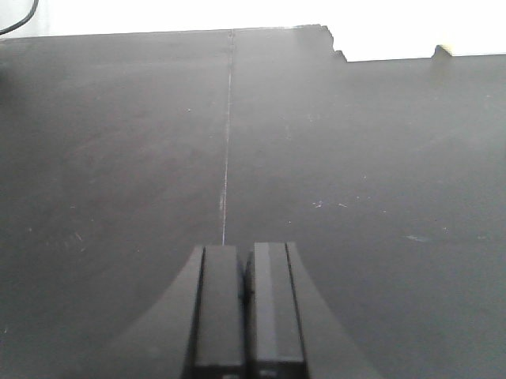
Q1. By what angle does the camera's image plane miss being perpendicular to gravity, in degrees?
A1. 51

